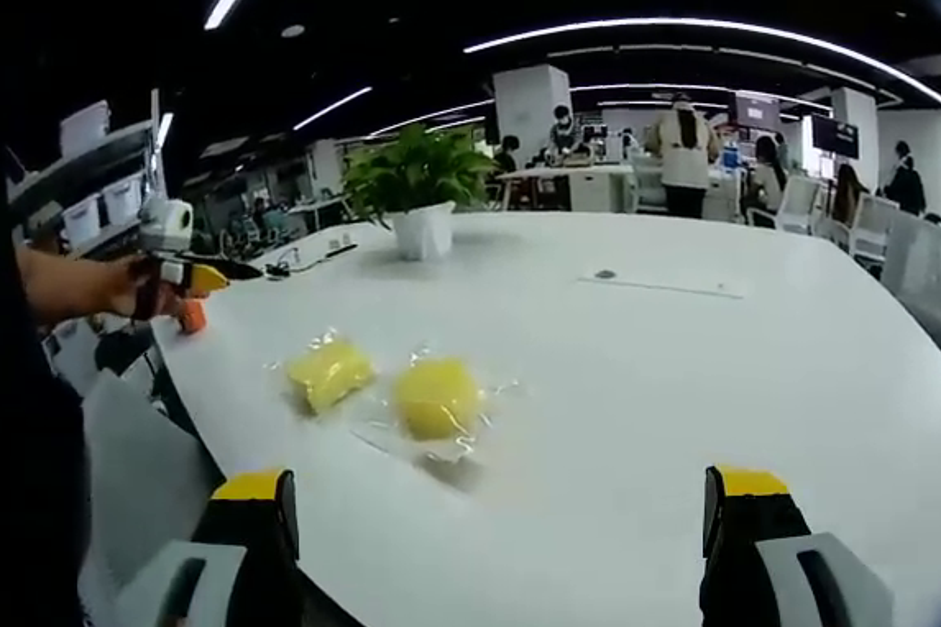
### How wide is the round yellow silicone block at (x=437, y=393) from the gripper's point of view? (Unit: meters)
0.079

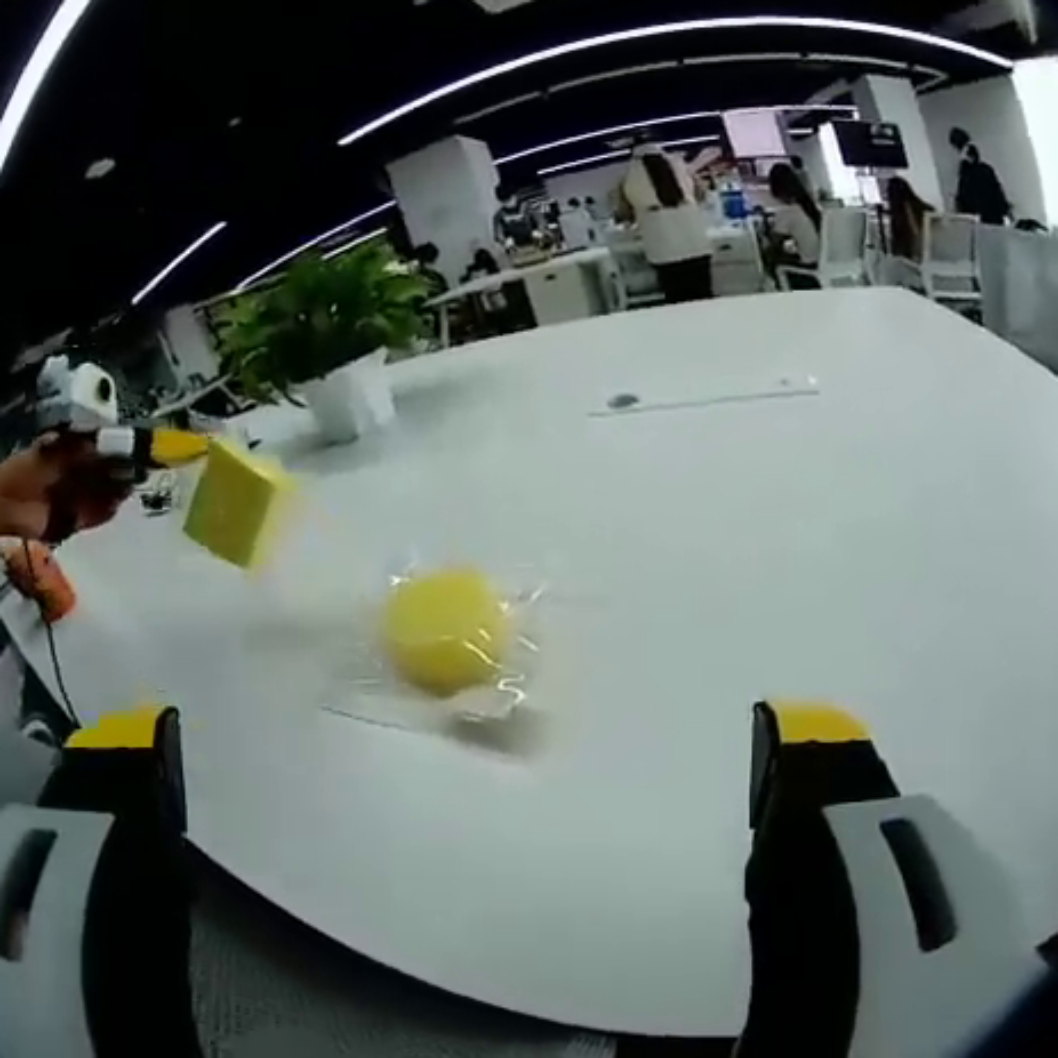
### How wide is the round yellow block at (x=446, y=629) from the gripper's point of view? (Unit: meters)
0.078

